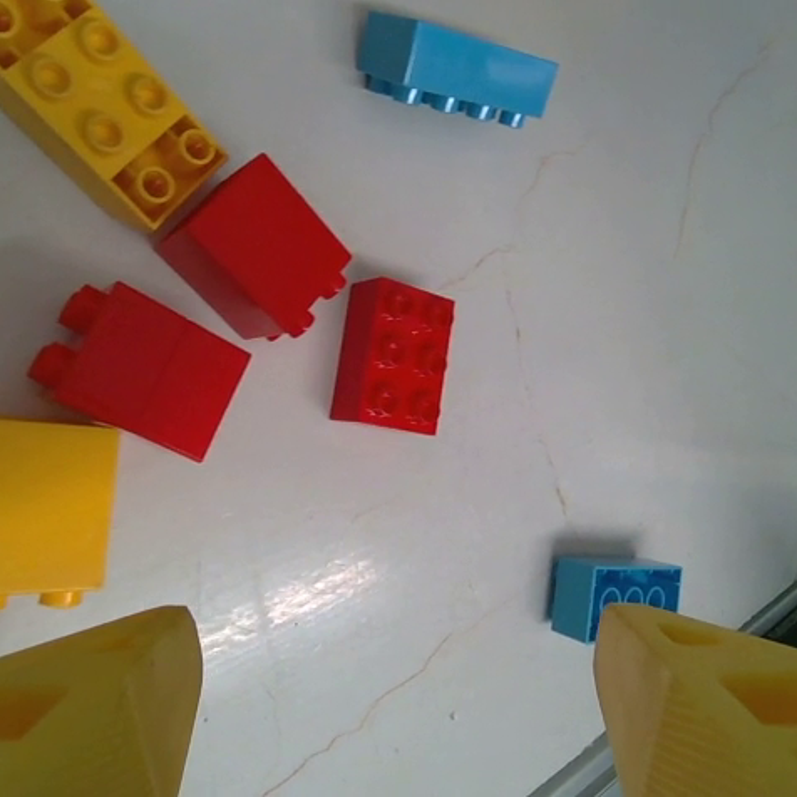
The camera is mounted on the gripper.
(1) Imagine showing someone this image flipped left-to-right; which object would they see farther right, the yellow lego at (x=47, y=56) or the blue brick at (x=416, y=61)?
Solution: The yellow lego.
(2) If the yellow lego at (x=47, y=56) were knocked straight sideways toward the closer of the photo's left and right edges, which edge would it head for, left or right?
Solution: Left.
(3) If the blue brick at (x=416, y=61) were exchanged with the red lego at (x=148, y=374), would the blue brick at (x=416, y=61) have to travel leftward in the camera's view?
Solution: Yes.
